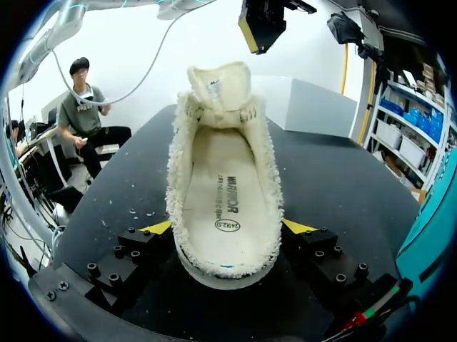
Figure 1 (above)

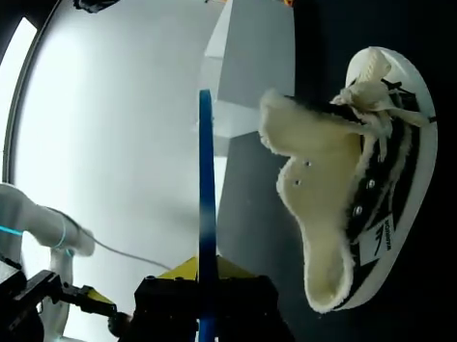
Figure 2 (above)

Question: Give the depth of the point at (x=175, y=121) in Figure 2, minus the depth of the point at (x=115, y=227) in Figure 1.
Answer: 1321 mm.

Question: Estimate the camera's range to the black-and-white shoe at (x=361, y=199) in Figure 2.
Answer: ~104 mm.

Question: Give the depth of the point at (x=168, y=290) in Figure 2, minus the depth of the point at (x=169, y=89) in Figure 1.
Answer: -1172 mm.

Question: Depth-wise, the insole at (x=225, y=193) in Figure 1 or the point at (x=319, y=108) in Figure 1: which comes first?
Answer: The insole at (x=225, y=193) in Figure 1.

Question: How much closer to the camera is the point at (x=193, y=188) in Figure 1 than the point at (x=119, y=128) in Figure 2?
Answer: 1191 mm.

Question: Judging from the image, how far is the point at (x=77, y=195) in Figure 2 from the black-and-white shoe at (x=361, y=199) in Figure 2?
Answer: ~1694 mm.

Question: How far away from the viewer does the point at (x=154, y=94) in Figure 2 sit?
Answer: ~1365 mm.

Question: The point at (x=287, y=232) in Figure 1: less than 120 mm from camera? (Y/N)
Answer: Y.

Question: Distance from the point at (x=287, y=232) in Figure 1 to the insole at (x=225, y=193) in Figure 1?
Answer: ~62 mm.

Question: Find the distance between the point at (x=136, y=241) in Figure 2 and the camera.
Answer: ~1401 mm.

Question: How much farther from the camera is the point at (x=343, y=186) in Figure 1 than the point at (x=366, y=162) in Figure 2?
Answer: 83 mm.

